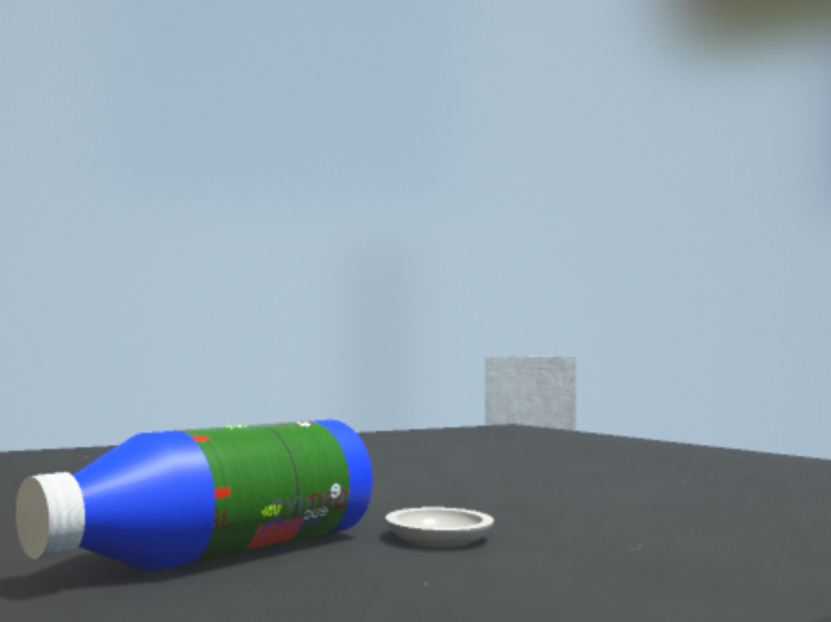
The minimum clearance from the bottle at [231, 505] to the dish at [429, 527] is 10 millimeters.
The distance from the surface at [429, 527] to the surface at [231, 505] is 95 millimeters.
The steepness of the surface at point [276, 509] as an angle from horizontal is 78 degrees.
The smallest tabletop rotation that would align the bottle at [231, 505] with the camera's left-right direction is 49 degrees.
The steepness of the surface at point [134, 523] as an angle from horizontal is 80 degrees.
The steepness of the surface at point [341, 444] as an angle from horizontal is 49 degrees.
